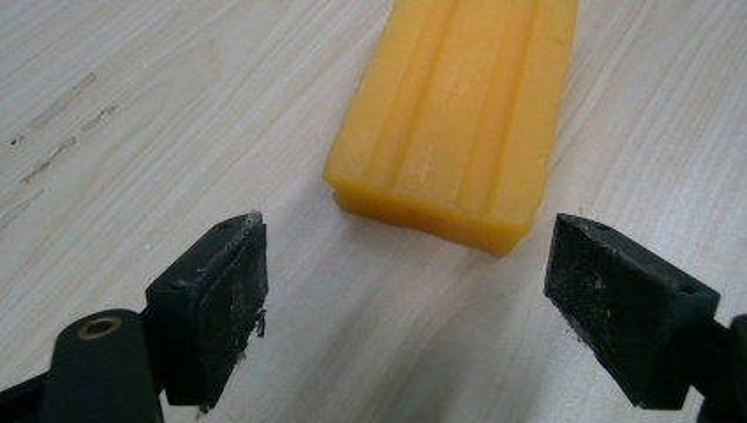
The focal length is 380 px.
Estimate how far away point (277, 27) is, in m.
0.198
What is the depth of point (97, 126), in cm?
18.3
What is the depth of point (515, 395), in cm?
12.5
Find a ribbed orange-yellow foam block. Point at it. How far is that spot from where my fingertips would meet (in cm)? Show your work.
Where the fingertips would meet: pixel (406, 237), depth ≈ 11.4 cm
Ribbed orange-yellow foam block: pixel (439, 157), depth ≈ 12.5 cm
Forward = object depth - fingertip depth = 12.5 - 11.4 = 1.1 cm
Right of the fingertips ≈ 1.2 cm
Down from the fingertips ≈ -2.5 cm
Distance = √(forward² + right² + down²) = √(1.1² + 1.2² + (-2.5)²) = 3.0 cm
